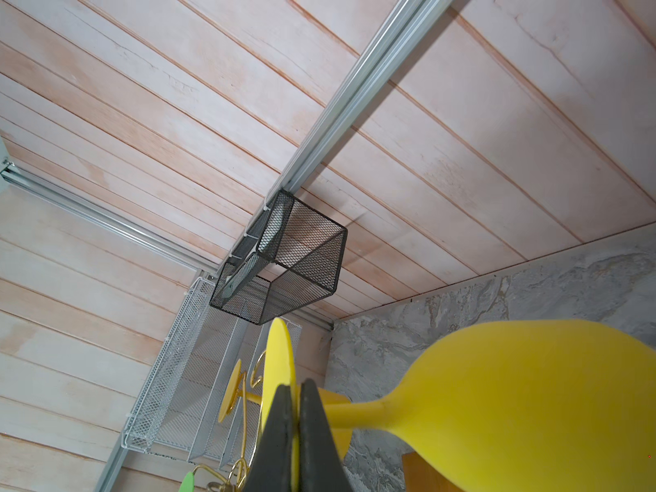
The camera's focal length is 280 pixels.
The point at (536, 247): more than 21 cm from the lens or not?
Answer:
Yes.
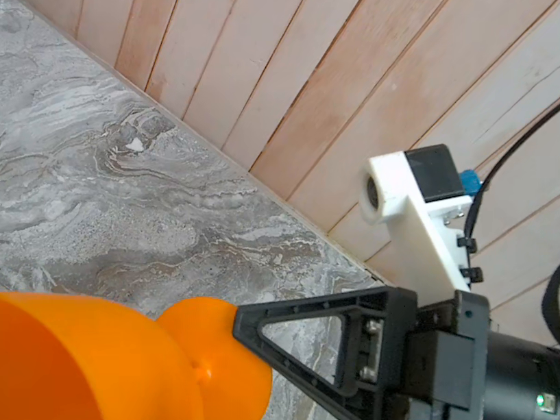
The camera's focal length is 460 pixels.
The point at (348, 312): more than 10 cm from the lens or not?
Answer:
Yes.
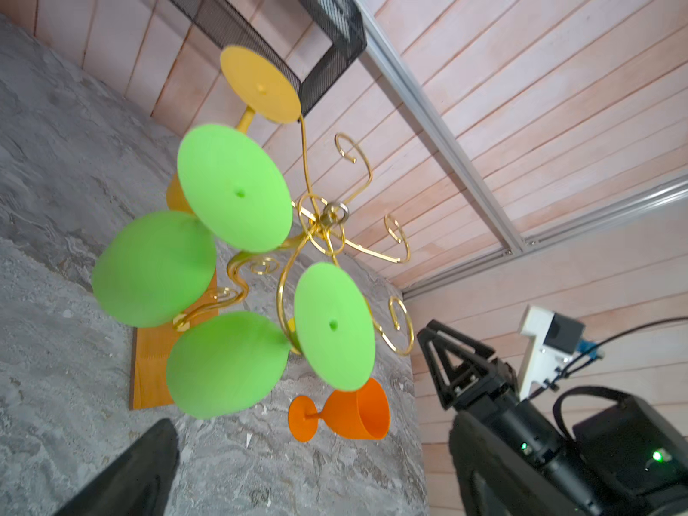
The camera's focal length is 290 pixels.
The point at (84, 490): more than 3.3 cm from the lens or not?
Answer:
Yes.
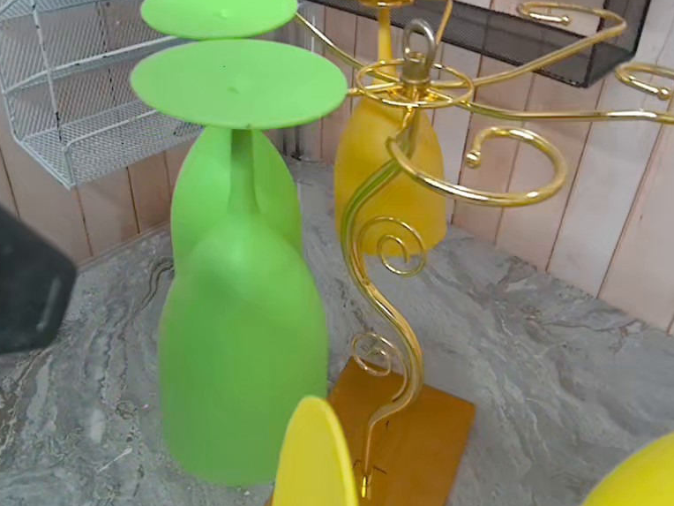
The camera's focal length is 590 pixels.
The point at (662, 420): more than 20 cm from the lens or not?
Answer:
Yes.
